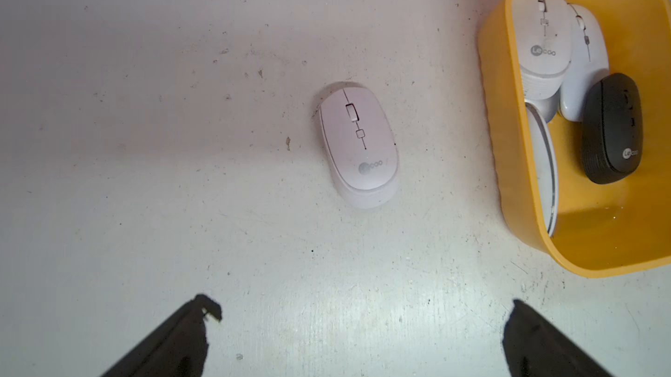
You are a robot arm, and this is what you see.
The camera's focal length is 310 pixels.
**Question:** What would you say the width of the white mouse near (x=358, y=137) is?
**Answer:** Around 5.7cm.

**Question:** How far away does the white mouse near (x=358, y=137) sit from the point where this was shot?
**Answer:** Around 25.6cm.

